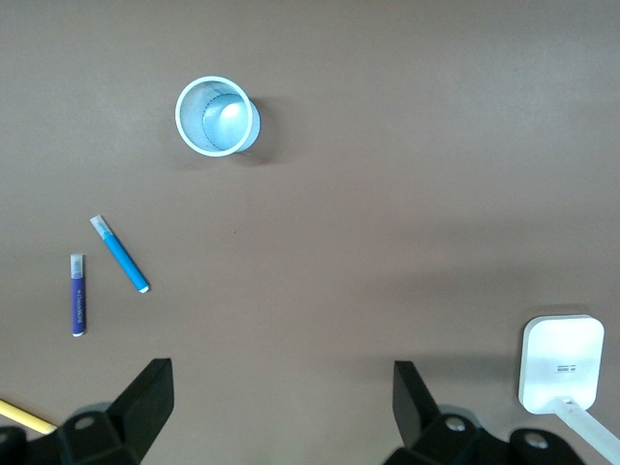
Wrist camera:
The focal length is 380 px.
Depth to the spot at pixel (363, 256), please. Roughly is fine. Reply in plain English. The camera is 0.56 meters from the spot at pixel (363, 256).
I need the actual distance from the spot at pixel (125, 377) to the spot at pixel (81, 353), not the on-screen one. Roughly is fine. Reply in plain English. Close to 0.08 meters.
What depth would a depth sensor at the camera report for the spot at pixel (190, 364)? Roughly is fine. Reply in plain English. 0.60 meters.
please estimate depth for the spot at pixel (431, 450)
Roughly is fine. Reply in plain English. It's 0.09 meters away.
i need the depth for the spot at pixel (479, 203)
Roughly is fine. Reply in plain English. 0.55 meters.
